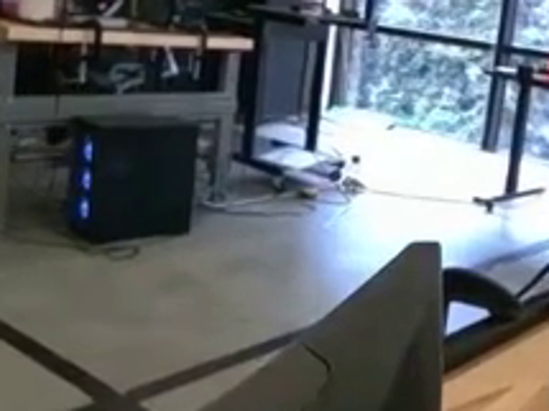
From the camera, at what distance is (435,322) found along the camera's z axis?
3.33 inches

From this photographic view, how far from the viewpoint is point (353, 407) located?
0.213 feet

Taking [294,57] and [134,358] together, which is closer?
[134,358]

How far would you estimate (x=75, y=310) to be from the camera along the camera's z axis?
2922 mm

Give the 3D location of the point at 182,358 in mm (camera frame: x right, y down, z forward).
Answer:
(-255, 448, 2601)

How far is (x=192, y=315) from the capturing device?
2925mm

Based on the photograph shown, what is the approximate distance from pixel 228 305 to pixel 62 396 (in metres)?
0.783

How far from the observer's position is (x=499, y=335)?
0.705 metres

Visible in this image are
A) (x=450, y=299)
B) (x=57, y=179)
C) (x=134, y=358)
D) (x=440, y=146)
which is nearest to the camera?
(x=450, y=299)

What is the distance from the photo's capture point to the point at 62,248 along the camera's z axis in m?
3.457

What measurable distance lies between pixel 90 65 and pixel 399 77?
8.220ft

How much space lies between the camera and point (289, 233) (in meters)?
3.885

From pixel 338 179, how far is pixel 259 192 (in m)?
0.550

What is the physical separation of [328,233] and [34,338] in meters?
1.578

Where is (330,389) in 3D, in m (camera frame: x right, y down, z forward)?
(0.005, 0.015, 0.068)

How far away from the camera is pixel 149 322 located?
9.309 ft

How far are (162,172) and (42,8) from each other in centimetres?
82.7

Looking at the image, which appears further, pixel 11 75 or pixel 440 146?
pixel 440 146

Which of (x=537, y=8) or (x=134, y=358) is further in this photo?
(x=537, y=8)

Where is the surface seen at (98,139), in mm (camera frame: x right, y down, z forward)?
(-670, -269, 3440)

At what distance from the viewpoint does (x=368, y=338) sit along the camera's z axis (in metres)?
0.077

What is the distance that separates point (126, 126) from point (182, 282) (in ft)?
2.328

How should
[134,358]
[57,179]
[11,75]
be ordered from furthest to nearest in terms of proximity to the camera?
[57,179]
[11,75]
[134,358]
